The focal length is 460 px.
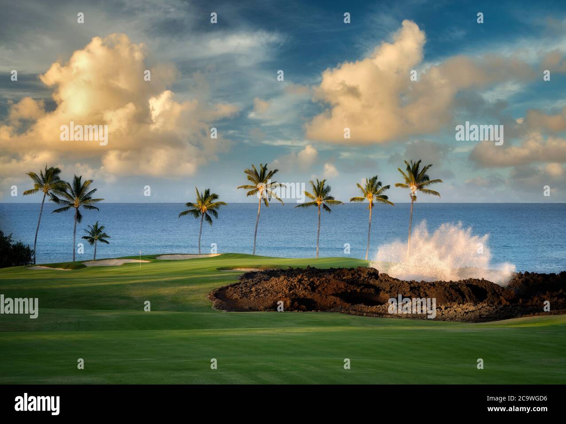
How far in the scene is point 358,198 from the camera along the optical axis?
73.8 m

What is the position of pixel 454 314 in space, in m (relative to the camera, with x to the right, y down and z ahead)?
(9.62, 5.76, 25.93)

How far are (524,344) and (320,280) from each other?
19.0 metres

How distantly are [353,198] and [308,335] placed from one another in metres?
56.8

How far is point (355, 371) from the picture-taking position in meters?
9.81

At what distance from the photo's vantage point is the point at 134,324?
1972 centimetres

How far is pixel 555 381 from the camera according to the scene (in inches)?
358

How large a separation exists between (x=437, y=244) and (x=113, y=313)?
99.8ft

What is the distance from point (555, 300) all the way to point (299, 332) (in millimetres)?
17936

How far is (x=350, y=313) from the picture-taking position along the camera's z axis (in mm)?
26861

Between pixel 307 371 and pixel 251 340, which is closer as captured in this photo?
pixel 307 371

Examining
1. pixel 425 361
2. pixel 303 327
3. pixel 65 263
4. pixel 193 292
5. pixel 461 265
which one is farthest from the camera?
pixel 65 263

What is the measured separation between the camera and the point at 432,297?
1135 inches

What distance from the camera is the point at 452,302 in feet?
94.1

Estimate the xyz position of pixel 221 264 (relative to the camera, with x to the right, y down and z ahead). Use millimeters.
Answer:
(-6385, 5446, 47816)

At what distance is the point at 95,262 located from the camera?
56931 mm

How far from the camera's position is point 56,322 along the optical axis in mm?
18960

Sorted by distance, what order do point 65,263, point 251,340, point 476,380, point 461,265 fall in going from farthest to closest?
point 65,263 → point 461,265 → point 251,340 → point 476,380

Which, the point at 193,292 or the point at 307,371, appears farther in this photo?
the point at 193,292

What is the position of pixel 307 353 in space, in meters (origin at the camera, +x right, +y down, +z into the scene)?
(0.66, 3.81, 12.46)

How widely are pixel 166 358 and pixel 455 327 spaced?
13.6m

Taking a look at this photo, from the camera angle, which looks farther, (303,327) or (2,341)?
(303,327)
